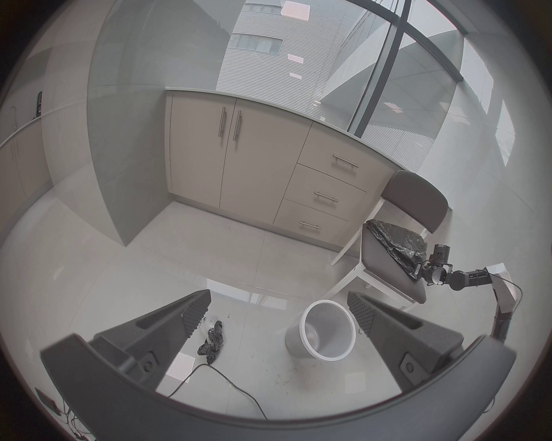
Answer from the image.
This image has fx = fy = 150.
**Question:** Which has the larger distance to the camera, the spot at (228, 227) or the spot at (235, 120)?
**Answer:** spot at (228, 227)

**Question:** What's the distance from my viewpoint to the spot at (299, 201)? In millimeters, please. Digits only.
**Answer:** 868

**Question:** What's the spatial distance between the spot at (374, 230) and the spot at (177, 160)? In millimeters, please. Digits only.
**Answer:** 1158

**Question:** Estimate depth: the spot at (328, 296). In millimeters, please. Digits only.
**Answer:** 675

